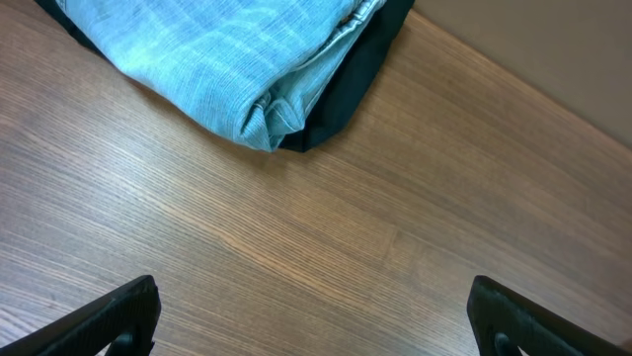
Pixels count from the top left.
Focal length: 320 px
Distance, please: fingertips to the blue fabric at x=238, y=57. Measure in m. Return JSON.
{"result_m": 0.207}

Measure how far the black garment at x=330, y=115 is from the gripper's fingertips. Measure in m. Return JSON.
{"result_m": 0.258}

